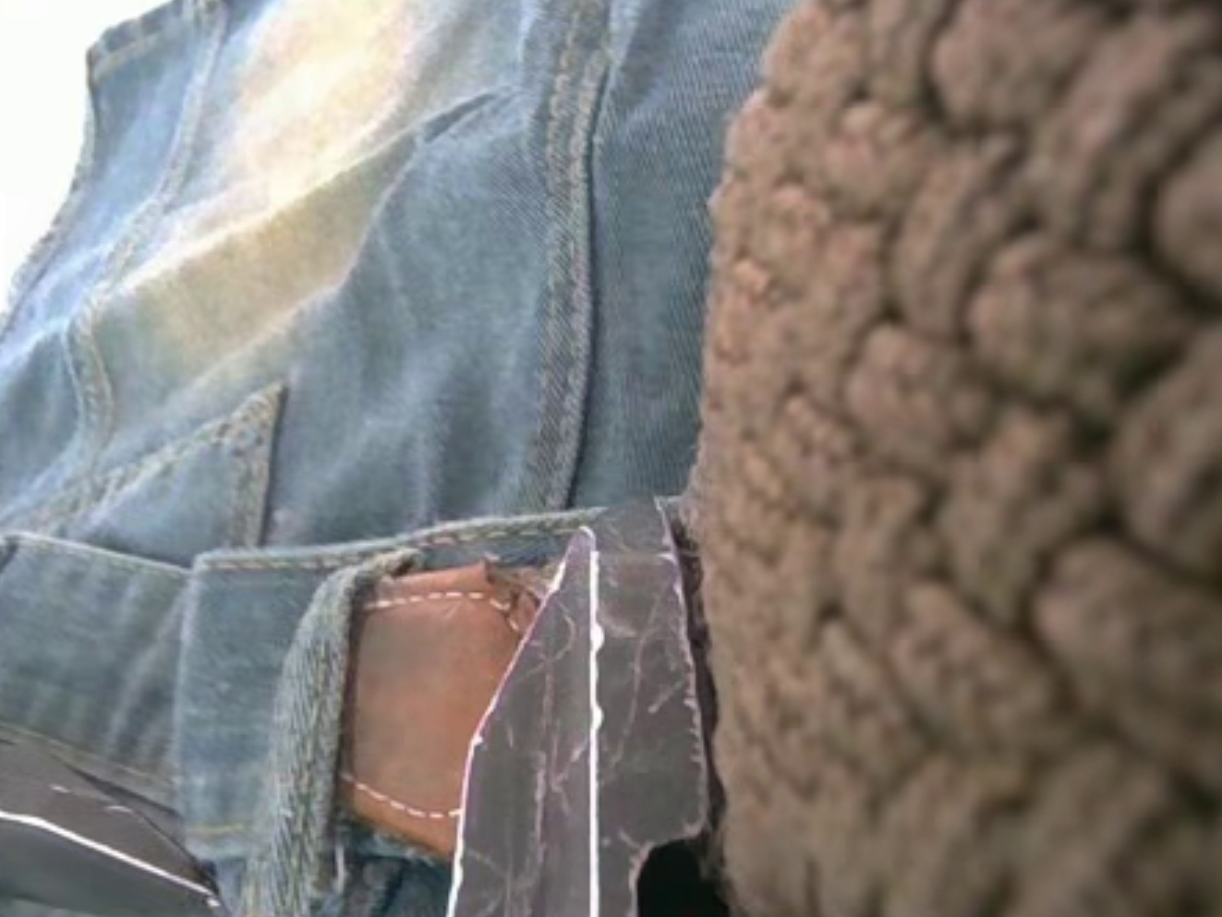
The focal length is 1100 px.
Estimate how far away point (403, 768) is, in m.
0.116
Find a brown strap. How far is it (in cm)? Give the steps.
Position in the image: (436, 641)
Endpoints: (374, 823), (461, 569)
Size in the image = sqrt((461 - 374)^2 + (823 - 569)^2) = 268 px
Actual size: about 2.9 cm
Depth = focal length * actual size / size in the image = 1100 * 2.9 / 268 = 11.9 cm
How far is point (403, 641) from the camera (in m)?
0.122
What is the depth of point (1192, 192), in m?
0.039
